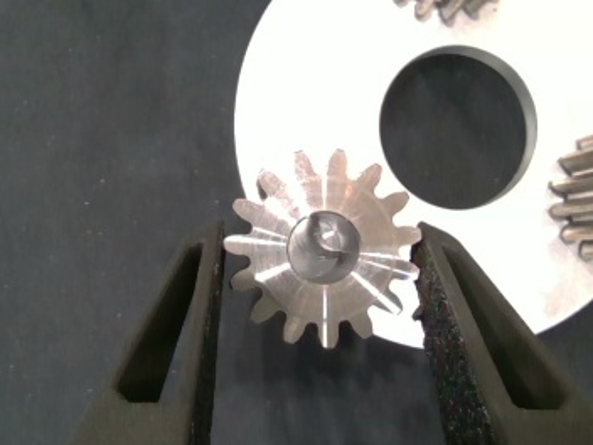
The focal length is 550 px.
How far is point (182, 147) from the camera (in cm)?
17.1
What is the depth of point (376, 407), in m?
0.178
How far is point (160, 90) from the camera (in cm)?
17.0
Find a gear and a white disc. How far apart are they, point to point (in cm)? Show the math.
Gear: pixel (325, 243), depth ≈ 11.4 cm
White disc: pixel (561, 36), depth ≈ 17.1 cm
Gap in the image plane ≈ 10.4 cm
Depth gap = 17.1 − 11.4 = 5.7 cm
Total distance = √(gap in the image plane² + depth gap²) = √(10.4² + 5.7²) = 11.9 cm
